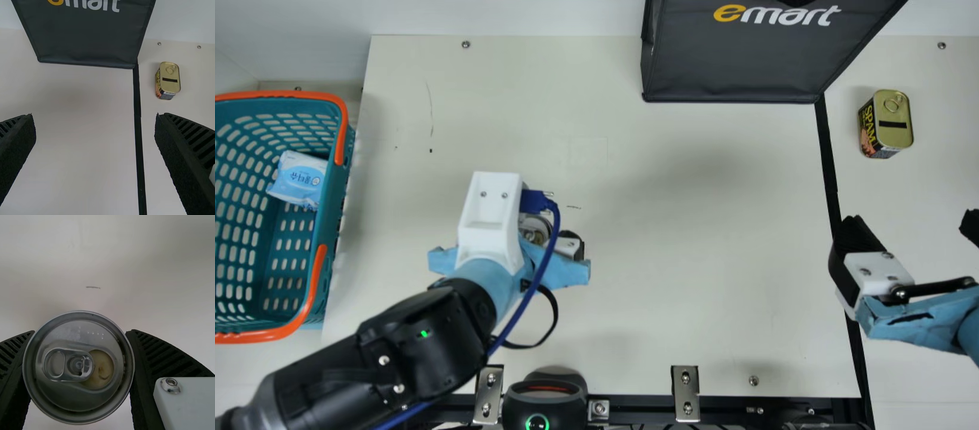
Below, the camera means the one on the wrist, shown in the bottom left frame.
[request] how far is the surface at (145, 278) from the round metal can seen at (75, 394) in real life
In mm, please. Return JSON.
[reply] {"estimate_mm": 253}
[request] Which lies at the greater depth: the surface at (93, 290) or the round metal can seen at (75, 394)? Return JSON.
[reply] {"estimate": "surface at (93, 290)"}
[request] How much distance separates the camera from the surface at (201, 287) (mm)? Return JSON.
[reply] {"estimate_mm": 319}
